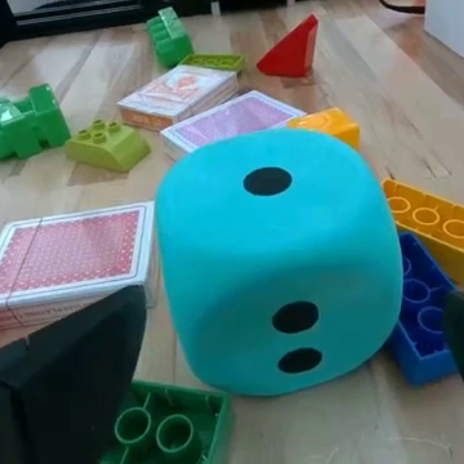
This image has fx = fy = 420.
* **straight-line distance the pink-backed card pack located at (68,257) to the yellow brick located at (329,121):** 17.8 centimetres
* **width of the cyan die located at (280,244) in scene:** 7.6 centimetres
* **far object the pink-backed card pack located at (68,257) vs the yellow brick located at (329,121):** The yellow brick
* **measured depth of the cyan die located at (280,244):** 12.2 centimetres
